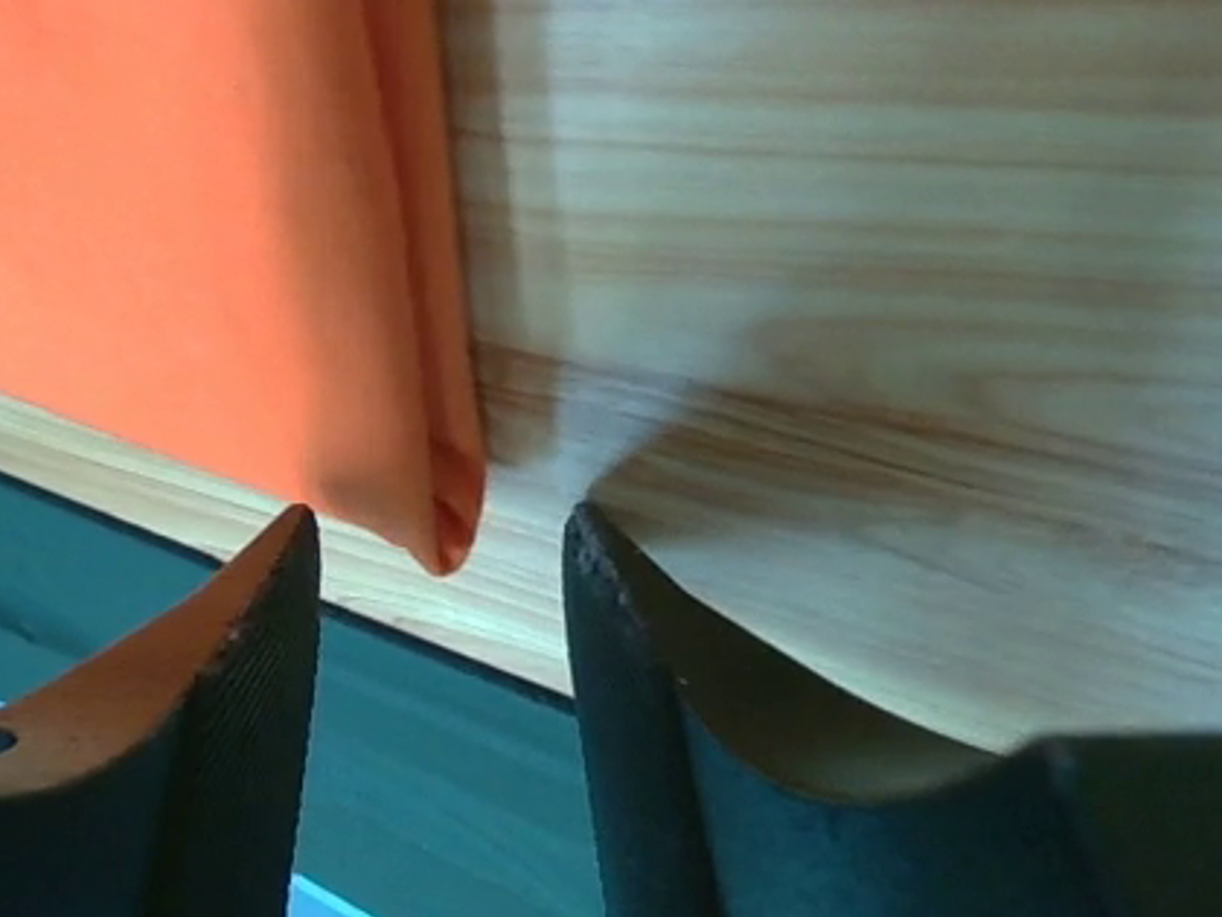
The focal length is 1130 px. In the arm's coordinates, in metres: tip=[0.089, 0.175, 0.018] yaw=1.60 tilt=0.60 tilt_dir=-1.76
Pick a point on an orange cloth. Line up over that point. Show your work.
Orange cloth: pixel (4, 7)
Spot straight below the gripper: (444, 533)
Offset right in the image: about -0.068 m
Offset up in the image: about 0.055 m
Image right, in the arm's axes = (cos(yaw), sin(yaw)) = (cos(1.60), sin(1.60)) = (-0.029, 1.000)
Image up, in the arm's axes = (-sin(yaw), cos(yaw)) = (-1.000, -0.029)
Move = offset right * image right + offset up * image up = -0.068 * (-0.029, 1.000) + 0.055 * (-1.000, -0.029) = (-0.053, -0.070) m
New position = tip + move = (0.089, 0.175) + (-0.053, -0.070) = (0.036, 0.105) m
Distance to move = sqrt((-0.053)^2 + (-0.070)^2) = 0.088 m
Lined up to begin with (within 0.02 m)? 0.088 >= 0.02, so no
